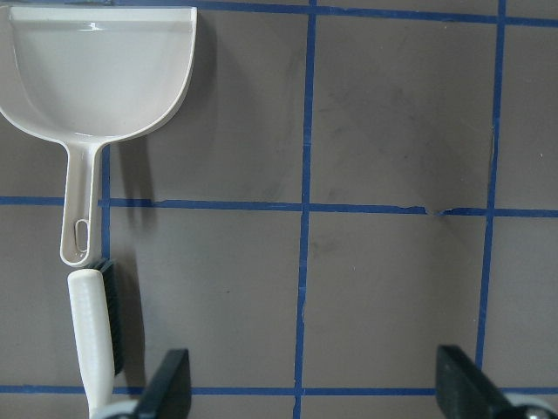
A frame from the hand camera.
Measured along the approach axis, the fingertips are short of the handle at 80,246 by 11.4 in.
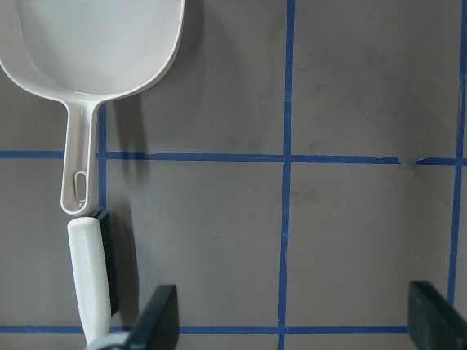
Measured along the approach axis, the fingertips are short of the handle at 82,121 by 11.5 in.
